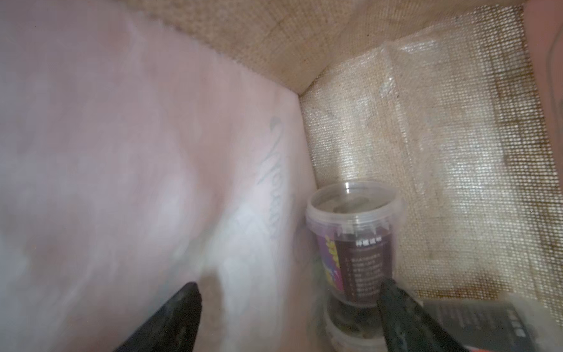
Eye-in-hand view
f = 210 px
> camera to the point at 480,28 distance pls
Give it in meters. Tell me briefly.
The depth of the point at 480,28 is 0.128 meters.
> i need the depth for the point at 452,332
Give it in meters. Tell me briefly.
The z-distance from the camera to the point at 452,332 is 0.125 meters.
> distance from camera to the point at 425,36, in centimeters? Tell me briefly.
The z-distance from the camera to the point at 425,36 is 14.2 centimeters.
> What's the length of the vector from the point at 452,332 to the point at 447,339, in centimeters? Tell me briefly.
Measured point to point, the point at 452,332 and the point at 447,339 are 9.3 centimeters apart.
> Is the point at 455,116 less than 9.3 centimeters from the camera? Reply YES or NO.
NO.
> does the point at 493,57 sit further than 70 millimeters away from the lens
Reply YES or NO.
YES.
